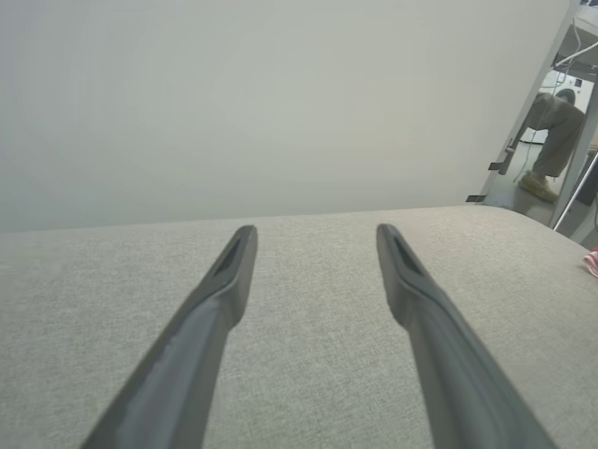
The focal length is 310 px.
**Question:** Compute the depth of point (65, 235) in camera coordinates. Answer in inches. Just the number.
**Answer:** 12.1

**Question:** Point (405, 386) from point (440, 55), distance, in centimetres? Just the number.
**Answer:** 57.5

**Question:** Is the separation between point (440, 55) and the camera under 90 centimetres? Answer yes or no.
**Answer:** Yes

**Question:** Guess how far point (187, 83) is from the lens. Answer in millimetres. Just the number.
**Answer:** 464

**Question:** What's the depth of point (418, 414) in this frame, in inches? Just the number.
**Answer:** 7.6

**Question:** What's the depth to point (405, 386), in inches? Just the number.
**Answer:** 8.2

